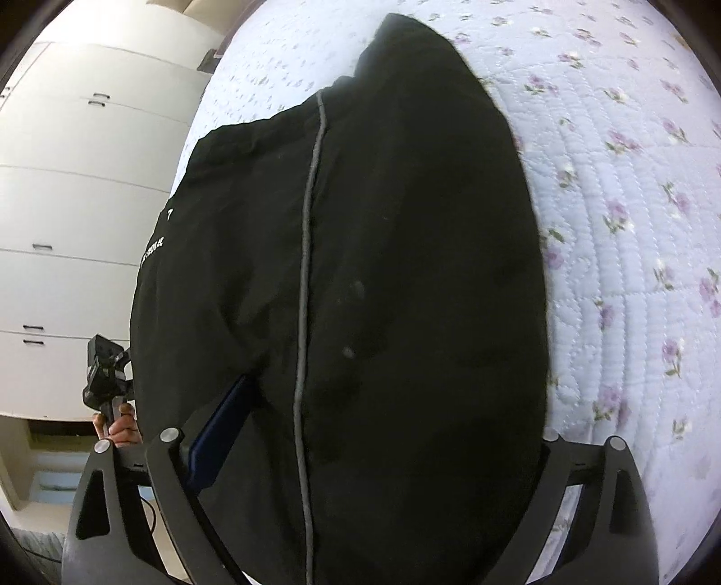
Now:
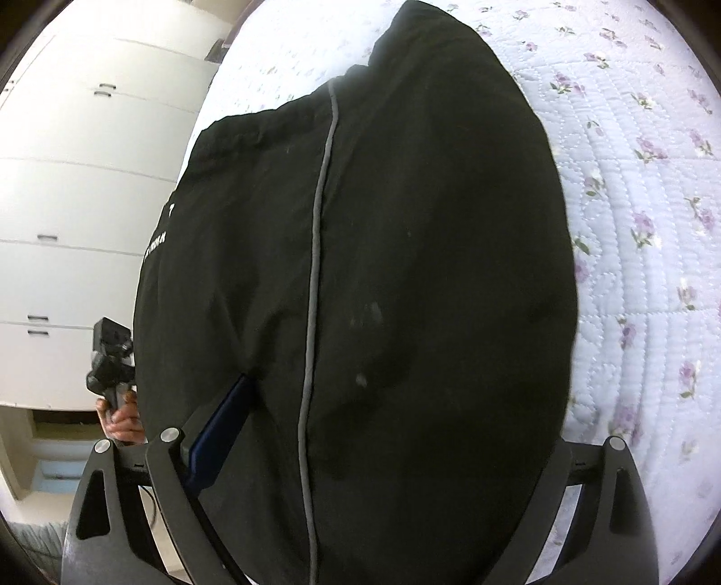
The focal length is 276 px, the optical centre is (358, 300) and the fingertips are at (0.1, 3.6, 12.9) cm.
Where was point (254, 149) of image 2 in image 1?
[248, 157]
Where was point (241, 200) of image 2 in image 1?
[235, 204]
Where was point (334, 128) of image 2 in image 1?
[322, 135]
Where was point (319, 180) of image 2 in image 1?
[308, 182]
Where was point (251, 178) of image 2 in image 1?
[245, 184]
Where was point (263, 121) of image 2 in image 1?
[256, 130]
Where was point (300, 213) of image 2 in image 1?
[291, 212]
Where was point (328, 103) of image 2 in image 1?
[317, 112]
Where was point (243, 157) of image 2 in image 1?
[237, 164]
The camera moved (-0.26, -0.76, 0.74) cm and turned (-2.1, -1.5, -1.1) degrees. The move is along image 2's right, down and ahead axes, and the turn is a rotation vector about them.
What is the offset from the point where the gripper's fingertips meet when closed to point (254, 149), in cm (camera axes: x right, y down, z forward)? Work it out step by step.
Match in image 1: (248, 157)
Lens distortion: too large to triangulate
Depth by eye ≈ 13.6 cm
Right of the camera ≈ -6.1 cm
Down from the camera ≈ -8.9 cm
From the fingertips = (right, down, depth) − fingertips = (-6.1, -8.9, 13.6) − (0.1, 3.6, 12.9) = (-6.2, -12.5, 0.7) cm
Is that point where the fingertips would close? no
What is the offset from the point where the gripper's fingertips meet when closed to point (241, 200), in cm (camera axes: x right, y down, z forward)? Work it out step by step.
Match in image 1: (235, 204)
Lens distortion: too large to triangulate
Depth by eye ≈ 13.1 cm
Right of the camera ≈ -6.3 cm
Down from the camera ≈ -5.4 cm
From the fingertips = (right, down, depth) − fingertips = (-6.3, -5.4, 13.1) − (0.1, 3.6, 12.9) = (-6.4, -9.0, 0.2) cm
Is that point where the fingertips would close? no
